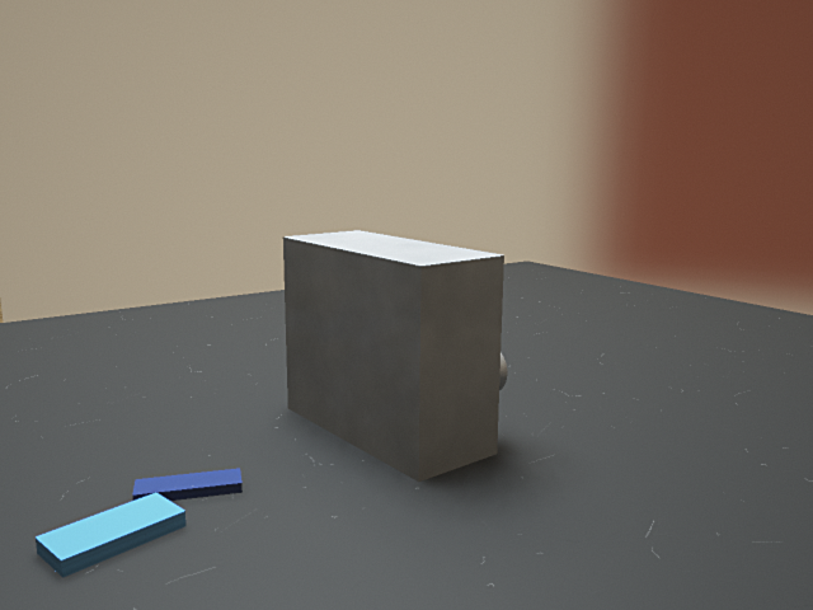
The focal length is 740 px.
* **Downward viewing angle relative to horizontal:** 13 degrees
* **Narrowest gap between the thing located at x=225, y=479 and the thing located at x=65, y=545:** 0.7 cm
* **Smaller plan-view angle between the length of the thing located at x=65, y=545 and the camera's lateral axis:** 47 degrees
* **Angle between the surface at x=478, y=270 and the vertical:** 0 degrees
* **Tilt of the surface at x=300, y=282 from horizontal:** 90 degrees
